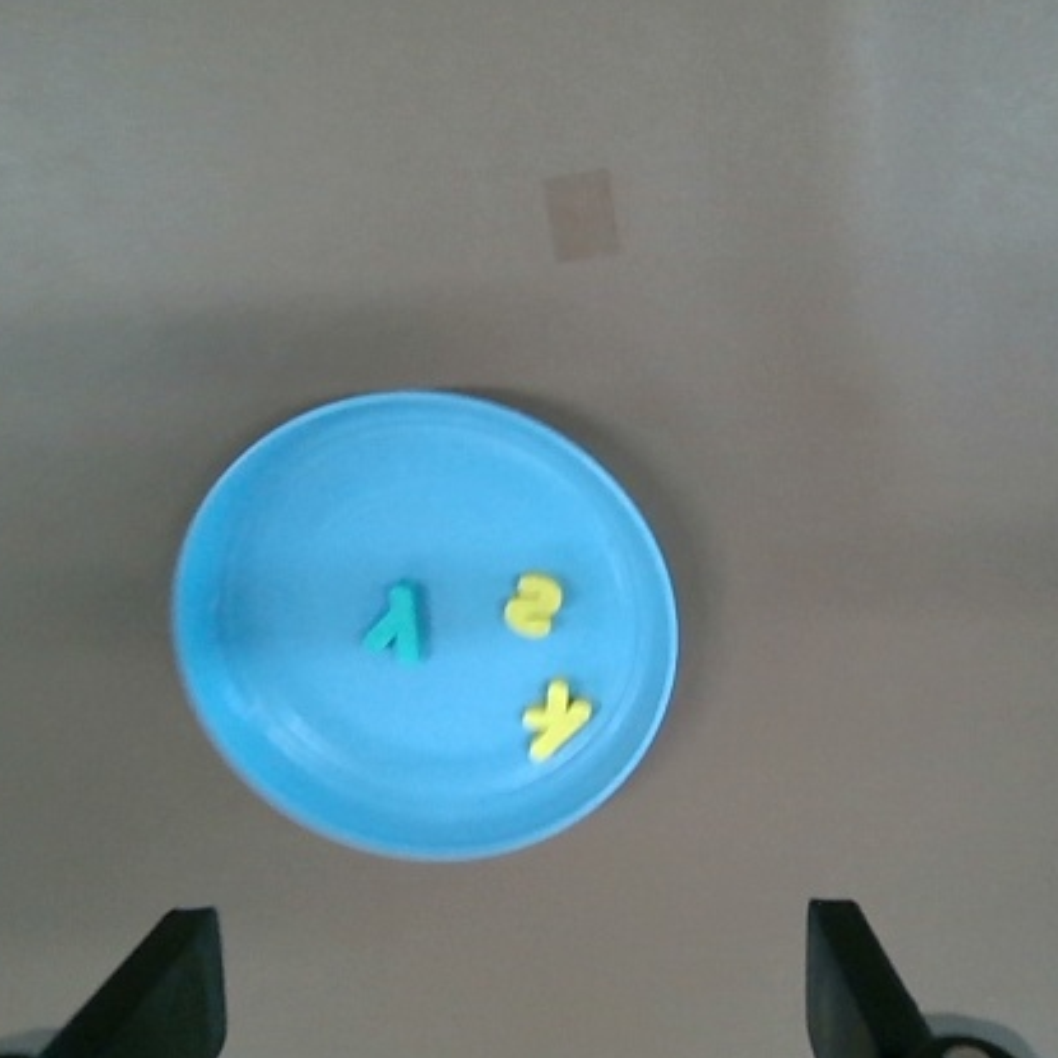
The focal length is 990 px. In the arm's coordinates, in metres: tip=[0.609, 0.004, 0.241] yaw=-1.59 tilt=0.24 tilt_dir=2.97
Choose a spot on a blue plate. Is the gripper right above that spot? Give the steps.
Blue plate: at (383, 500)
Where the gripper would land: (576, 513)
Offset right in the picture ≈ -0.076 m
Offset up in the picture ≈ 0.006 m
Picture right, in the arm's axes = (cos(yaw), sin(yaw)) = (cos(-1.59), sin(-1.59)) = (-0.019, -1.000)
Picture up, in the arm's axes = (-sin(yaw), cos(yaw)) = (1.000, -0.019)
Move = offset right * picture right + offset up * picture up = -0.076 * (-0.019, -1.000) + 0.006 * (1.000, -0.019) = (0.007, 0.076) m
New position = tip + move = (0.609, 0.004) + (0.007, 0.076) = (0.616, 0.080) m
Length of the move = sqrt(0.007^2 + 0.076^2) = 0.076 m
Lined up (within 0.02 m)? 0.076 >= 0.02, so no
